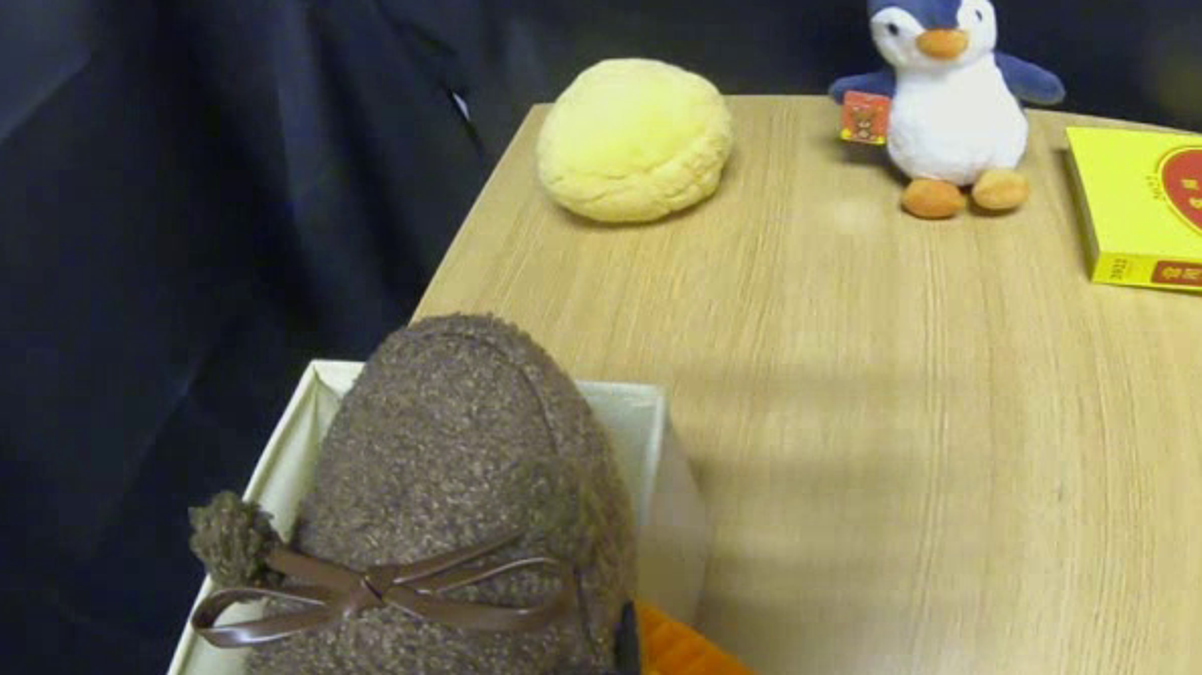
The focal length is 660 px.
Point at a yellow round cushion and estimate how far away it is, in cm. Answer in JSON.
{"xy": [633, 130], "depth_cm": 48.5}
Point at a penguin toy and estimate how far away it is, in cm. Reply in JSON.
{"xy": [948, 85], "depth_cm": 41.4}
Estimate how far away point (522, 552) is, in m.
0.13
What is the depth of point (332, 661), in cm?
10.6
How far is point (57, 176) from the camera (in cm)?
50.2
